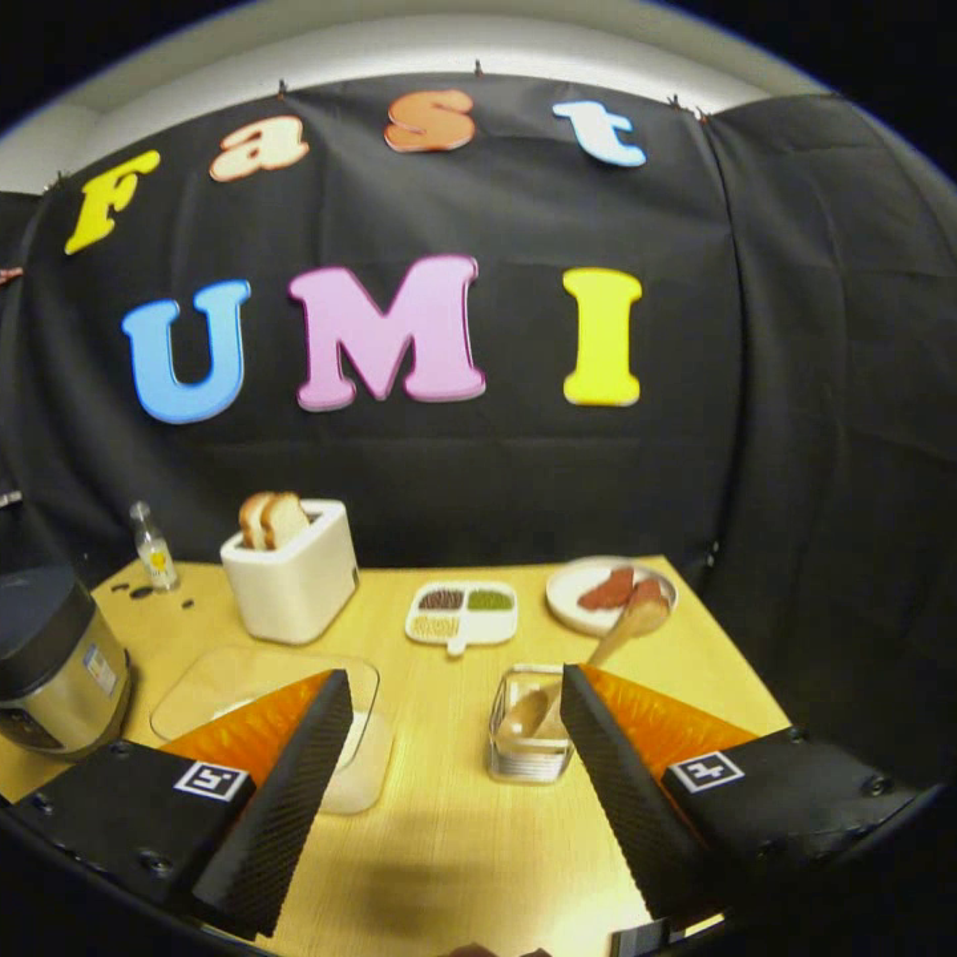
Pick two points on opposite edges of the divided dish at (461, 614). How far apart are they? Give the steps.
Real size: about 16.6 cm
Edges: (405, 621), (518, 616)
Size in the image = sqrt((518 - 405)^2 + (621 - 616)^2) = 113 px
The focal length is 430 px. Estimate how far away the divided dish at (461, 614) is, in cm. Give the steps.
Distance = focal length * real size / size in the image = 430 * 16.6 / 113 = 63.2 cm
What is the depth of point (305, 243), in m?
0.639
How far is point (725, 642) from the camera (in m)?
0.465
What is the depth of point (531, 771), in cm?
30.7
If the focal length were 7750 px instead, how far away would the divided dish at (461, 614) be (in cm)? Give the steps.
Distance = focal length * real size / size in the image = 7750 * 16.6 / 113 = 1138.5 cm
